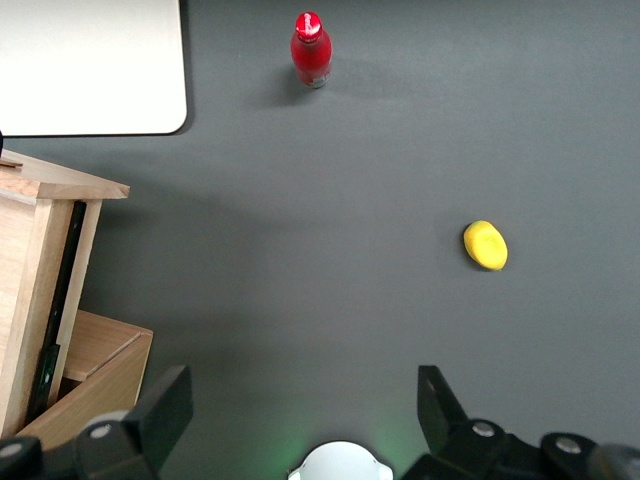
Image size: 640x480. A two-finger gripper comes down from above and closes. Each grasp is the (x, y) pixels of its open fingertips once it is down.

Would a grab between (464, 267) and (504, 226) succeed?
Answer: Yes

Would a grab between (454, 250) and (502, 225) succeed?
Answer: Yes

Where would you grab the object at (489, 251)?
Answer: [[476, 269], [494, 218]]

